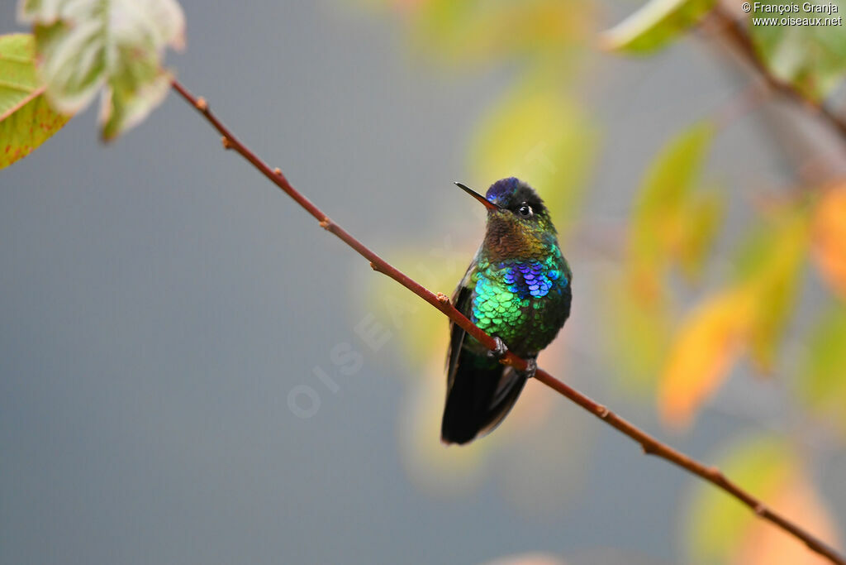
I'm curious how wide the yellow autumn leaf at (672, 213) is. I need it in millimeters. A rough figure will do. Write numbers in words.
thirty-five millimetres

The hummingbird — depth? I need it in millimeters. A rough figure will do. Write numbers in words.
four hundred nineteen millimetres

Ignore everything else; how wide is the hummingbird? I need it in millimeters. A rough figure will do. Write numbers in words.
thirty-seven millimetres

What would you say the width of the orange blurred leaf at (704, 353) is? I need it in millimeters. A rough figure will do. Write numbers in words.
twenty-five millimetres

Next: overall length of the yellow autumn leaf at (672, 213). I need it in millimeters. A rough figure will do. Write numbers in words.
seventy-four millimetres

